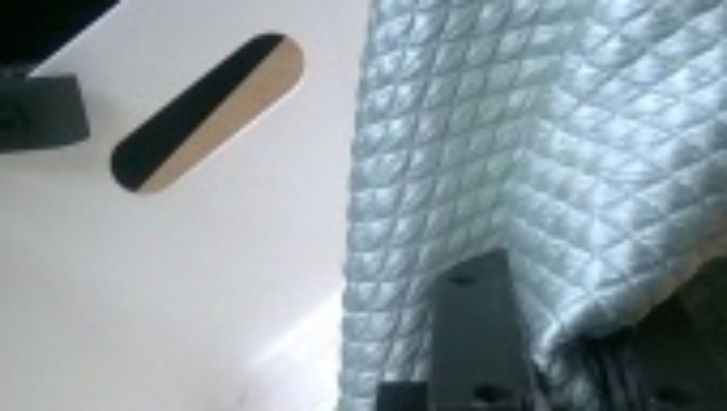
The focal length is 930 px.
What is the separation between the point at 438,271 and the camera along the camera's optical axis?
10.2cm

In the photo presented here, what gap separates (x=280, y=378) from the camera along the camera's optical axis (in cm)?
37.2

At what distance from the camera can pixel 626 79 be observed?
0.090m

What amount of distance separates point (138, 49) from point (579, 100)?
0.906 feet

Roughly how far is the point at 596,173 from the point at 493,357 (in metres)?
0.022

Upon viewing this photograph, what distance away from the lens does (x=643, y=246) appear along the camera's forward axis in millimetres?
86

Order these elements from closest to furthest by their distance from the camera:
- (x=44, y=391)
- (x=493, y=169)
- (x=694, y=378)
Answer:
(x=694, y=378) → (x=493, y=169) → (x=44, y=391)

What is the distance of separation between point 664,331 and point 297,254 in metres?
0.295

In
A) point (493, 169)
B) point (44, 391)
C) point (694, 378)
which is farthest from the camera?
point (44, 391)

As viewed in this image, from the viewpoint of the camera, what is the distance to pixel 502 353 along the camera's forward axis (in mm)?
83

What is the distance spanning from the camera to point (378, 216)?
10.1cm

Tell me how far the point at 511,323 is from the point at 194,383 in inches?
11.73

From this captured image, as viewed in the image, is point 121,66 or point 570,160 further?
point 121,66

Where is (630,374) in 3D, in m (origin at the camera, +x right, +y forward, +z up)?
(0.024, 0.081, -0.015)

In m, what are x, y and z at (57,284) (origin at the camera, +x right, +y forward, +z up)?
(-0.110, 0.348, -0.029)

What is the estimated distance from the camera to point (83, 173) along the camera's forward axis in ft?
1.154

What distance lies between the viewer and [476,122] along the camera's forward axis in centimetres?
9.7

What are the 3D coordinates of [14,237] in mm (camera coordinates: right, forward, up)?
(-123, 345, -12)

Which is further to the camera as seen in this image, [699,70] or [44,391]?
[44,391]

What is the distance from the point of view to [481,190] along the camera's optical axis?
9.9 centimetres

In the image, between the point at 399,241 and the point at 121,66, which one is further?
the point at 121,66
